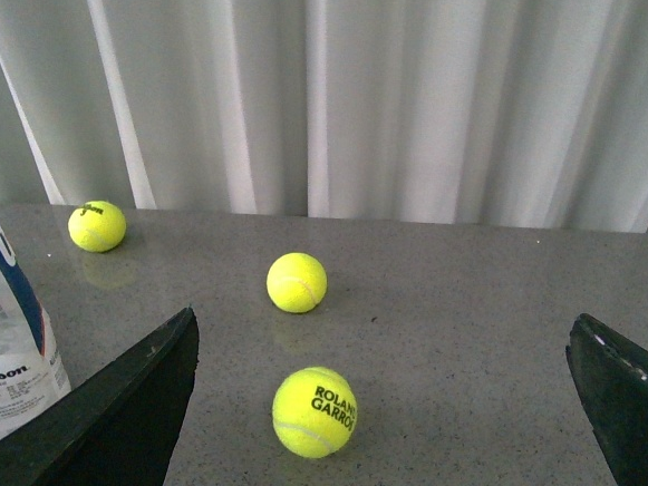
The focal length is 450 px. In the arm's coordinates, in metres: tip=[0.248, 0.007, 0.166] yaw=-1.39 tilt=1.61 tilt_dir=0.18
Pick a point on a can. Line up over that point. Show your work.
Can: pixel (10, 330)
Where the gripper would land: below the picture
Gap right in the picture ≈ -0.225 m
Gap up in the picture ≈ 0.142 m
Picture right, in the arm's axes = (cos(yaw), sin(yaw)) = (cos(-1.39), sin(-1.39)) = (0.180, -0.984)
Picture up, in the arm's axes = (-sin(yaw), cos(yaw)) = (0.984, 0.180)
Move = gap right × picture right + gap up × picture up = -0.225 × (0.180, -0.984) + 0.142 × (0.984, 0.180) = (0.099, 0.247) m
Target = tip + move = (0.248, 0.007) + (0.099, 0.247) = (0.347, 0.254) m
Distance to move = √(0.099² + 0.247²) = 0.266 m
Lined up to begin with (within 0.02 m)? 0.266 ≥ 0.02, so no
